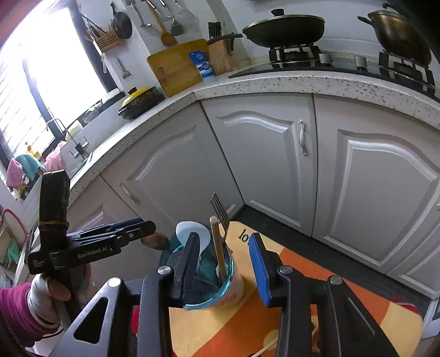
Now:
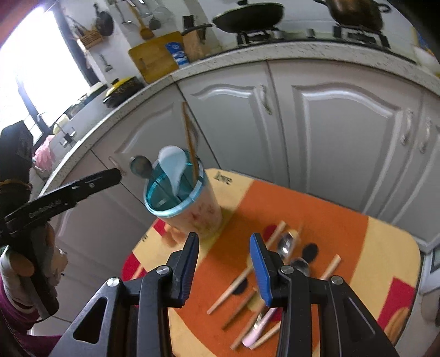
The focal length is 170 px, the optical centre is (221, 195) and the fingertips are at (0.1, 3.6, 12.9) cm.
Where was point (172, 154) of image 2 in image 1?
[192, 227]
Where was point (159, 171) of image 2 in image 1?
[177, 243]
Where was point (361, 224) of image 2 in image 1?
[380, 309]
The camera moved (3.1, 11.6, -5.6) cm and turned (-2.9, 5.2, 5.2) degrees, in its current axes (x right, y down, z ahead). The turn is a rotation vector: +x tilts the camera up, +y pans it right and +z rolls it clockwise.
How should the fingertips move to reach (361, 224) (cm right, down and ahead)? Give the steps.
Match in image 1: (380, 309)
Lens distortion: too large to triangulate
Depth ≈ 22.5 cm
Right of the camera ≈ 25.2 cm
Down from the camera ≈ 5.4 cm
Offset = (right, down, depth) - fingertips = (25.2, 5.4, 22.5) - (0.1, 3.6, 12.9) = (25.1, 1.8, 9.6) cm
Is that point where the fingertips would close? no
